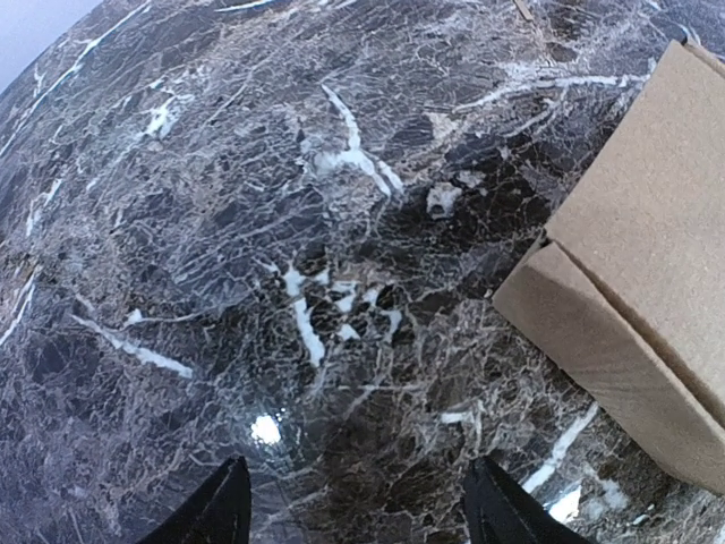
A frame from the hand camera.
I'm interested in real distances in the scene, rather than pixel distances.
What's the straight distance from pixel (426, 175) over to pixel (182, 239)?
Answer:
Estimated: 4.3 inches.
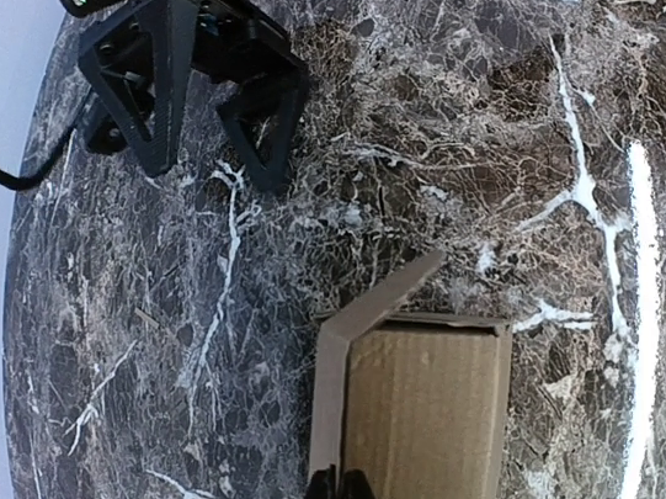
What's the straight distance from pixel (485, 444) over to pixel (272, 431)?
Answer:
Estimated: 6.6 inches.
